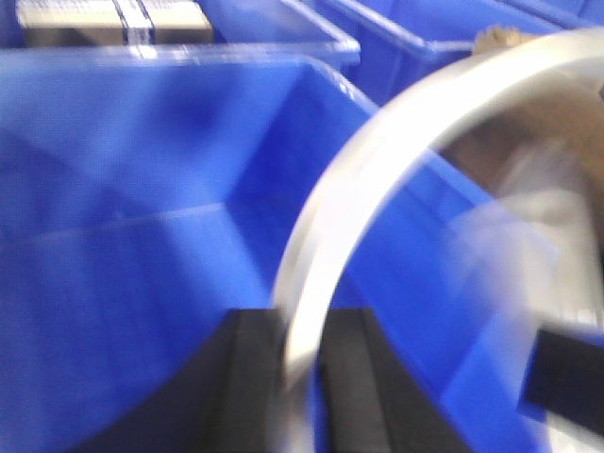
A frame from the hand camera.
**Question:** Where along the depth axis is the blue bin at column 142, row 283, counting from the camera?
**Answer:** ~39.2 cm.

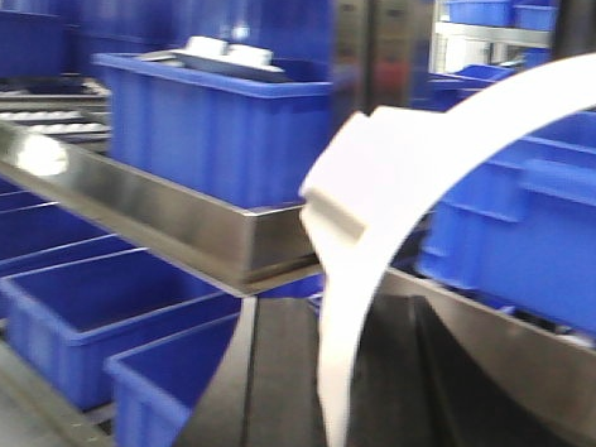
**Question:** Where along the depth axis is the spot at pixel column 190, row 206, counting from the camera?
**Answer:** ~79.6 cm.

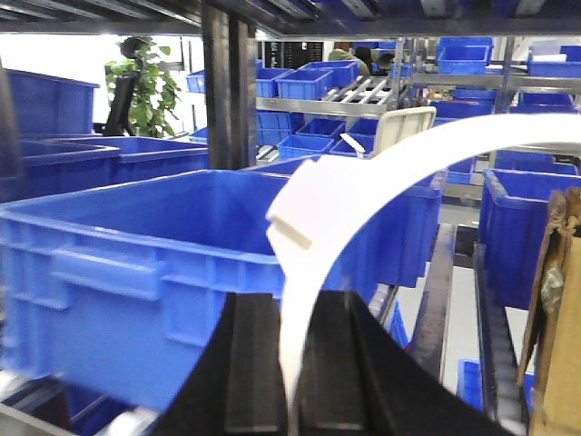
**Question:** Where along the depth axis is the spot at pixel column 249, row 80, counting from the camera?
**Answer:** ~96.7 cm.

